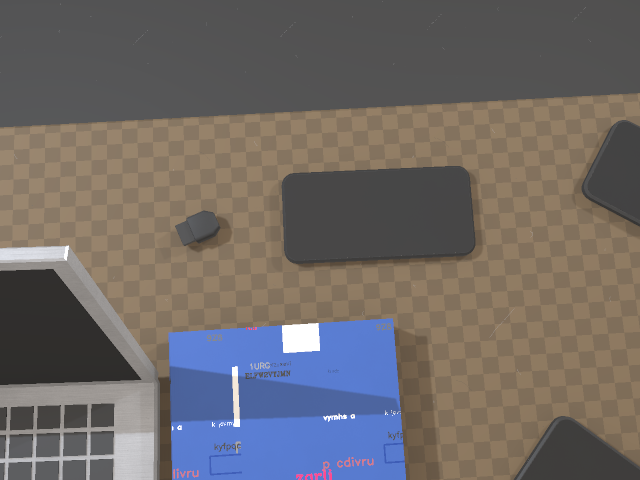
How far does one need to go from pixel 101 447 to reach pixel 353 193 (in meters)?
0.258

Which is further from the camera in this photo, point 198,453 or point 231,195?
point 231,195

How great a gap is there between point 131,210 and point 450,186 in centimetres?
24.4

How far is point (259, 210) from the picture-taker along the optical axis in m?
0.530

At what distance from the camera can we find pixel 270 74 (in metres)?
1.432

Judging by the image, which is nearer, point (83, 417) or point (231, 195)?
point (83, 417)

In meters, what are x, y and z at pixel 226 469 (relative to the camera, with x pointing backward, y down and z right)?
(-0.470, 0.156, -0.064)

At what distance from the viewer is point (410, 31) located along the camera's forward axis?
145.0 centimetres

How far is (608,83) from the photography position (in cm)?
143.2

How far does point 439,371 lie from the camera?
51.0 cm

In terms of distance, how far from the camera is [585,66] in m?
1.439

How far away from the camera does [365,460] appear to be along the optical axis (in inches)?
18.56

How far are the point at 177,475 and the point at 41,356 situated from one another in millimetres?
122

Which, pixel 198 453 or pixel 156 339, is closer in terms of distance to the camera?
pixel 198 453

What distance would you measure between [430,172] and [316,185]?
0.088m

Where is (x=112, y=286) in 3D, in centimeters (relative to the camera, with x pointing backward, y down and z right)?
(-51.9, 3.5, -15.6)

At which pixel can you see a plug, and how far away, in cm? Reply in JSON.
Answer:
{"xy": [198, 228], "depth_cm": 51.4}

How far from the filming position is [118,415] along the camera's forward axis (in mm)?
491
